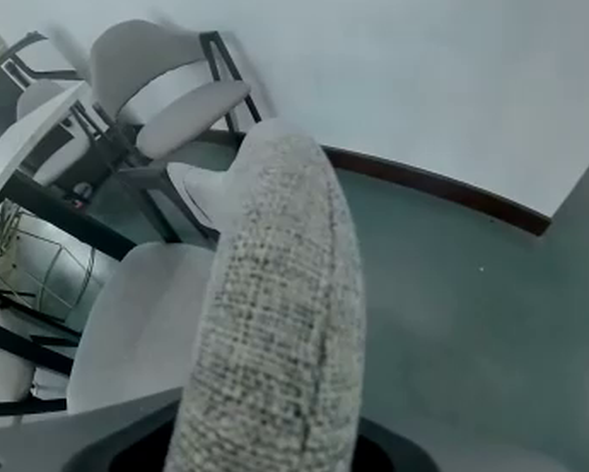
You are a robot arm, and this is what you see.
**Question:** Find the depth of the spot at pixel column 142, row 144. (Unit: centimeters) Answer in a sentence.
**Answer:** The spot at pixel column 142, row 144 sits 77.5 cm from the camera.

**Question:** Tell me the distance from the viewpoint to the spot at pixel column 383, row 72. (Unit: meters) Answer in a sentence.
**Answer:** The spot at pixel column 383, row 72 lies at roughly 0.724 m from the camera.

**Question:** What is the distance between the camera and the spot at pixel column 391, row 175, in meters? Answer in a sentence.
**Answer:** The camera is separated from the spot at pixel column 391, row 175 by 1.018 m.

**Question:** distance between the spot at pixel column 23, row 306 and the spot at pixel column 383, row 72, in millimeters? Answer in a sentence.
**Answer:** Taking depth into account, the spot at pixel column 23, row 306 and the spot at pixel column 383, row 72 are 1401 mm apart.

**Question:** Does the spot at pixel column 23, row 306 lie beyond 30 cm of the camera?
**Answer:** Yes

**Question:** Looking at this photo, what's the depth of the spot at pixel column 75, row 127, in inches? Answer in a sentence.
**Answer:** From the viewpoint of this photo, the spot at pixel column 75, row 127 is 47.3 in away.

